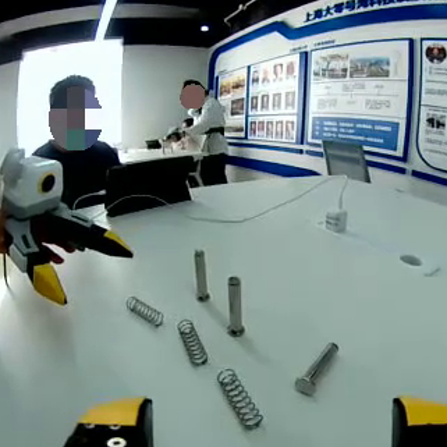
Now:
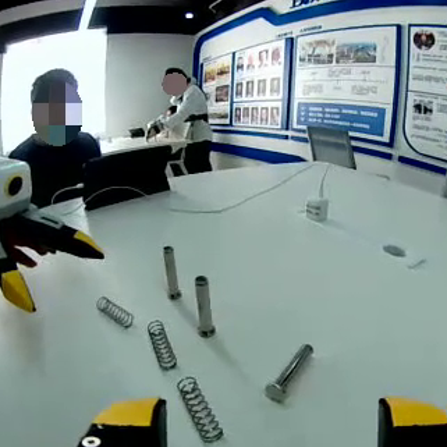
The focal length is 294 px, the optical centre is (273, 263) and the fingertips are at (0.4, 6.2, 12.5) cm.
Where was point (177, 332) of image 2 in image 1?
[207, 331]
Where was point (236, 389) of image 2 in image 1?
[266, 383]
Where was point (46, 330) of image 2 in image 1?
[76, 324]
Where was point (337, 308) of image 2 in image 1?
[358, 311]
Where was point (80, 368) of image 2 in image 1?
[110, 362]
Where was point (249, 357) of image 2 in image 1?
[278, 354]
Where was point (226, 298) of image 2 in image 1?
[251, 302]
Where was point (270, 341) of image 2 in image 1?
[297, 341]
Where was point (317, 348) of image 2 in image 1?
[341, 347]
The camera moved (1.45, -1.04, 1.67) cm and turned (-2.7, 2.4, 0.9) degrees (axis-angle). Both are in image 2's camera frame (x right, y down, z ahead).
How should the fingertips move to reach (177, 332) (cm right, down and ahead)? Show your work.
In image 1: (207, 331)
Lens distortion: too large to triangulate
Depth: about 26.2 cm
Right of the camera: about -9.1 cm
Down from the camera: about 6.5 cm
Offset = (right, down, depth) - fingertips = (-9.1, 6.5, 26.2) - (0.4, 6.2, 12.5) = (-9.5, 0.3, 13.7) cm
Between the fingers? no
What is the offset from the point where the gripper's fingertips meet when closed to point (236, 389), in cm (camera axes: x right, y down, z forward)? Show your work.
In image 1: (266, 383)
Lens distortion: too large to triangulate
Depth: about 21.0 cm
Right of the camera: about -2.9 cm
Down from the camera: about 9.6 cm
Offset = (right, down, depth) - fingertips = (-2.9, 9.6, 21.0) - (0.4, 6.2, 12.5) = (-3.3, 3.4, 8.5) cm
Between the fingers? no
